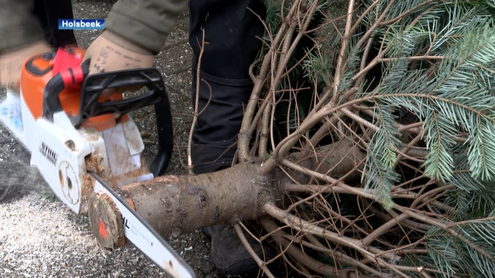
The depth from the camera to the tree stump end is one hundred twenty-four centimetres.
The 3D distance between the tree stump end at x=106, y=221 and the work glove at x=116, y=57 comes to twenty-six centimetres.
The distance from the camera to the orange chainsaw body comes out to one hundred twenty-seven centimetres.
